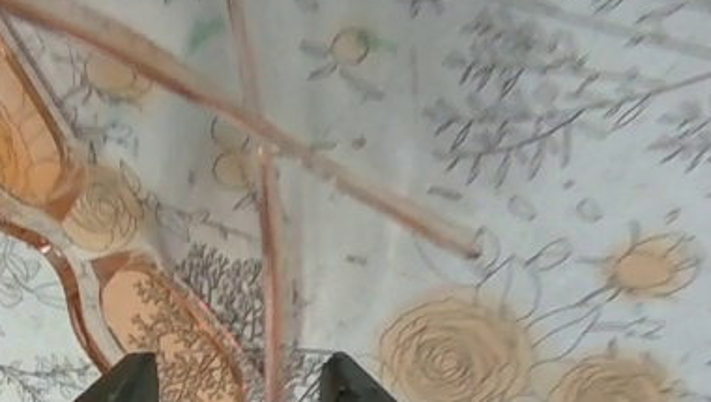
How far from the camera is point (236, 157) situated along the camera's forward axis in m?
0.21

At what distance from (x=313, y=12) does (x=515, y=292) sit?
0.09 m

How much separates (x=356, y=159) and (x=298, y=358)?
0.198ft

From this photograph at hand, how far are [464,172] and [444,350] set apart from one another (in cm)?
5.0

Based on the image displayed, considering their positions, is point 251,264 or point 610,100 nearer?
point 610,100

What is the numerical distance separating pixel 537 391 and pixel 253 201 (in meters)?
0.09

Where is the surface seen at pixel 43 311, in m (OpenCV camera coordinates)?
(-0.093, 0.033, 0.229)

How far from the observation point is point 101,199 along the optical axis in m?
0.21

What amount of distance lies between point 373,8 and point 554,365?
104 millimetres

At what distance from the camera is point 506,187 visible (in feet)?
0.67

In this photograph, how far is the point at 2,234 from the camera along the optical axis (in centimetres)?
22.1

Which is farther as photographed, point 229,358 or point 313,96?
point 229,358

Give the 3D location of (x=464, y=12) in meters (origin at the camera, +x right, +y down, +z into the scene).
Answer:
(0.023, -0.042, 0.191)

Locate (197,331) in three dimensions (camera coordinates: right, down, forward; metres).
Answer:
(-0.046, 0.037, 0.226)

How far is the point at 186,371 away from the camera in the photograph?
0.23 meters

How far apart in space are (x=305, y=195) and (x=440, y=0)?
5.7cm

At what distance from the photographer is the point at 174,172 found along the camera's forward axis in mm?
210

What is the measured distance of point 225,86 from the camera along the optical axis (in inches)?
7.93

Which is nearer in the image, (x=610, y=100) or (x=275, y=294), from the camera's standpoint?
(x=610, y=100)

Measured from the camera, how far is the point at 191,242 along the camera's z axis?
0.22m

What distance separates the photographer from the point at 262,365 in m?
0.23
